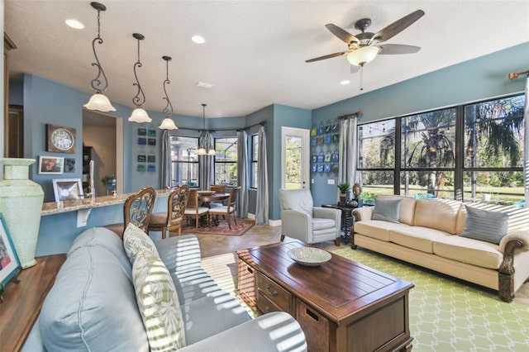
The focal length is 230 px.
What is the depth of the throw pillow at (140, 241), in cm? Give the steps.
Endpoints: (128, 223), (160, 258)
Real size ≈ 29.2 cm
Size in the image = √((160 − 128)² + (258 − 223)²) = 47 px
Distance from the camera = focal length × real size ÷ size in the image = 230 × 29.2 ÷ 47 = 142.9 cm
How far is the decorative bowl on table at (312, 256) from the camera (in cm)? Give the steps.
Endpoints: (287, 254), (331, 258)
Real size ≈ 39.2 cm
Size in the image = √((331 − 287)² + (258 − 254)²) = 44 px
Distance from the camera = focal length × real size ÷ size in the image = 230 × 39.2 ÷ 44 = 204.9 cm
